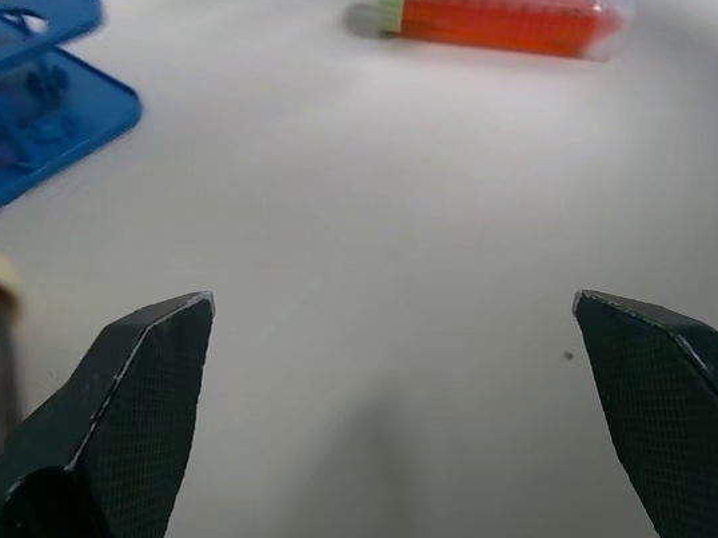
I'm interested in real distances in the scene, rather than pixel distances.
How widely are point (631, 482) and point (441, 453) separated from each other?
5.0cm

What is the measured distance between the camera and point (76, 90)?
21.3 centimetres

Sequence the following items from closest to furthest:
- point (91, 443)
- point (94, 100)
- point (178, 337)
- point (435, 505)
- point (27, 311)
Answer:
point (91, 443), point (178, 337), point (435, 505), point (27, 311), point (94, 100)

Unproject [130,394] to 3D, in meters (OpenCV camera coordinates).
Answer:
(-0.029, 0.016, 0.065)

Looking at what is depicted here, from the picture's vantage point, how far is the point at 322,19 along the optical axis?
0.839 ft

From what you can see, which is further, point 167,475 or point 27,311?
point 27,311

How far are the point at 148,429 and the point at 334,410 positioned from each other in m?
0.070

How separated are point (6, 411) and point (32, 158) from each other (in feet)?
0.346

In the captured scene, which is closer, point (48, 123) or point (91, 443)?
point (91, 443)

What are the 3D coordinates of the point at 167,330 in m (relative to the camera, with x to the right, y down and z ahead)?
(-0.029, 0.009, 0.078)

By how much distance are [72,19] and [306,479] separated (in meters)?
0.167

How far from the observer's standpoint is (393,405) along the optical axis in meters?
0.136

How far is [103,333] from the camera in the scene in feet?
0.241

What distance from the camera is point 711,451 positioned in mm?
65

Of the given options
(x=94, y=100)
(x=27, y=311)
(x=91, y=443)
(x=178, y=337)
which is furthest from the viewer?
(x=94, y=100)

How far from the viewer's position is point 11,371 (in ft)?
0.415

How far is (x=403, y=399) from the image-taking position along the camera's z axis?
13.7 cm

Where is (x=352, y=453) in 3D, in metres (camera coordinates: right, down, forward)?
(-0.001, 0.044, 0.128)

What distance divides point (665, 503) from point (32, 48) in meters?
0.203

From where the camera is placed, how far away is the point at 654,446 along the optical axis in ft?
0.256

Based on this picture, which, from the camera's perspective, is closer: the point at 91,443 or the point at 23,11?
the point at 91,443

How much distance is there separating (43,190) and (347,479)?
0.150m

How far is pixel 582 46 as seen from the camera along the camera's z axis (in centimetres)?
23.9
